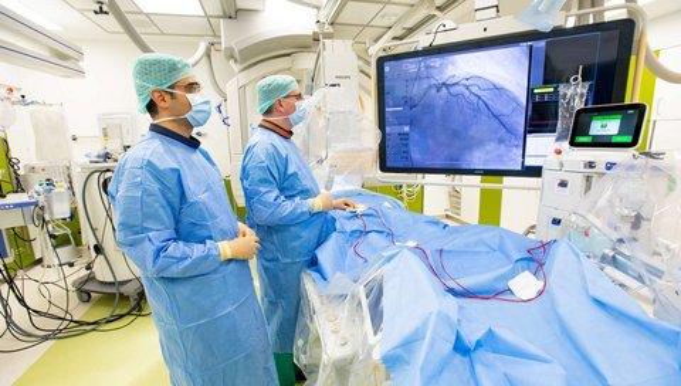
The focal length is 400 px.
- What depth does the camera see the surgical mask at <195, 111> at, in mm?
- 1458 mm
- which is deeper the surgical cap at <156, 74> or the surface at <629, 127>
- the surgical cap at <156, 74>
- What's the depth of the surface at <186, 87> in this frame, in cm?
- 147.4 cm
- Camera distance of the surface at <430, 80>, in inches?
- 68.7 in
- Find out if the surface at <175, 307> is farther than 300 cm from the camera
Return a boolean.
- false
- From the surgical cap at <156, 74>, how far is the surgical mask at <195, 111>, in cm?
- 17.3 cm
